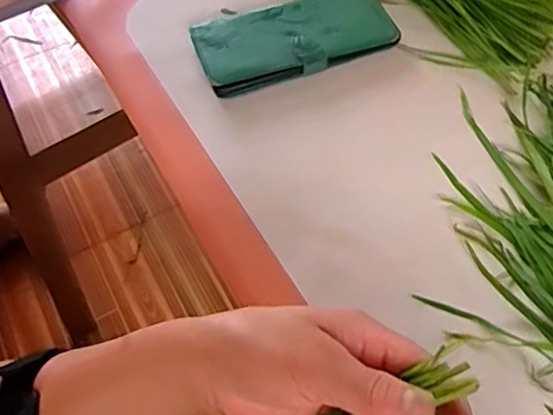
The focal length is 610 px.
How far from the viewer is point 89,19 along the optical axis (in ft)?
1.763

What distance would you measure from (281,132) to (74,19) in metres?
0.234

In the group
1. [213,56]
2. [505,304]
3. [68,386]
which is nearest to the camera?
[68,386]

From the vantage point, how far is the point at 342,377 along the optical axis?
280 mm

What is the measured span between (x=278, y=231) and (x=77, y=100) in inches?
46.81

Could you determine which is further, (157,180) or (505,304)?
(157,180)

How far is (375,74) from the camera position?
476mm

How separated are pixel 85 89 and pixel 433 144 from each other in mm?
1200

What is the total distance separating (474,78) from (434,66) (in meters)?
0.034

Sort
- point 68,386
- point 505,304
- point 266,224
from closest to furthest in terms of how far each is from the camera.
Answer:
point 68,386, point 505,304, point 266,224

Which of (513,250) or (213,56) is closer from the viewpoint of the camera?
(513,250)

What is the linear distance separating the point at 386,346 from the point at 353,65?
0.858 feet

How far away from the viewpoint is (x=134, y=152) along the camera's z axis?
1264mm

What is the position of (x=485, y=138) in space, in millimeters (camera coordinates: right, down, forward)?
(157, -52, 441)

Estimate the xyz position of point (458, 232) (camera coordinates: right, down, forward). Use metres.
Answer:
(0.122, 0.017, 0.402)

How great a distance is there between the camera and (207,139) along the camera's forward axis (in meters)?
0.451

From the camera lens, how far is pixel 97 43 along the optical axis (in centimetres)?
52.8

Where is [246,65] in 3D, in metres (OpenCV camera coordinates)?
(-0.023, -0.112, 0.472)

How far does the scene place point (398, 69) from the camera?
47.9 cm

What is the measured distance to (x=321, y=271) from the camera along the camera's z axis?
1.323 feet

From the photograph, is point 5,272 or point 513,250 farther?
point 5,272

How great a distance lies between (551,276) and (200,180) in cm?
24.8

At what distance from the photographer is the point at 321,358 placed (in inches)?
11.03
